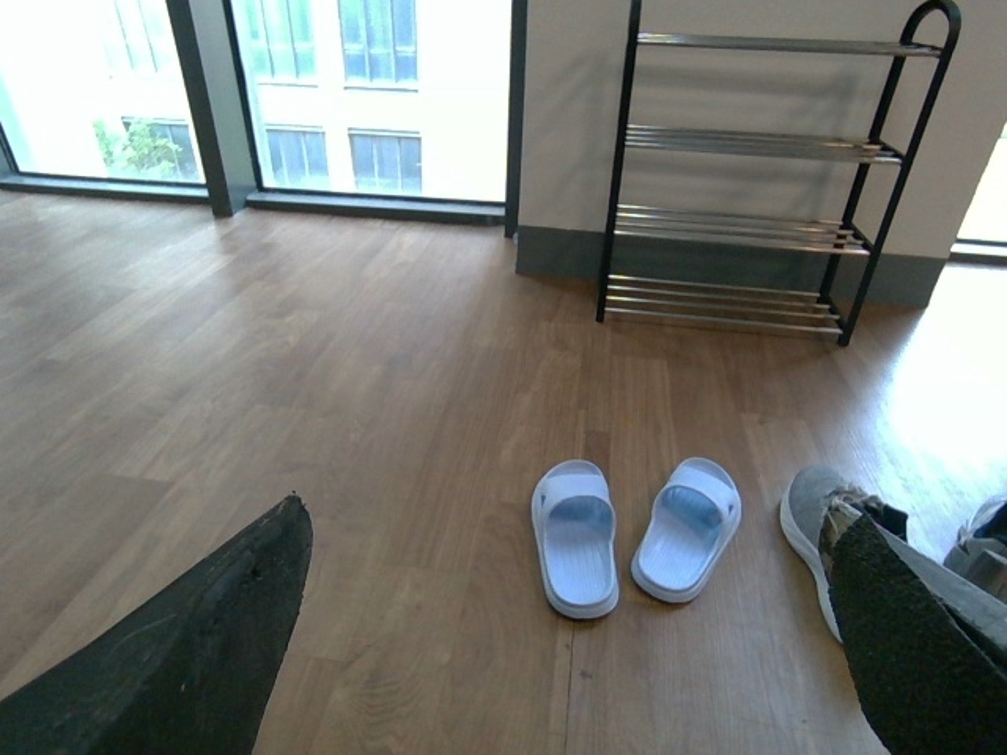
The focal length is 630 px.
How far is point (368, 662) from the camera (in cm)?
64.2
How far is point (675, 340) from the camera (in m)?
1.23
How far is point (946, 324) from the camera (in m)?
1.29
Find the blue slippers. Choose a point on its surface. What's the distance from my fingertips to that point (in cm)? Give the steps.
Where the fingertips would meet: at (557, 518), depth ~ 10.2 cm
Blue slippers: at (688, 527), depth ~ 77.1 cm
Forward = object depth - fingertip depth = 77.1 - 10.2 = 66.9 cm
Right of the fingertips ~ 21.9 cm
Down from the fingertips ~ 15.2 cm
Distance = sqrt(forward**2 + right**2 + down**2) = sqrt(66.9**2 + 21.9**2 + 15.2**2) = 72.0 cm
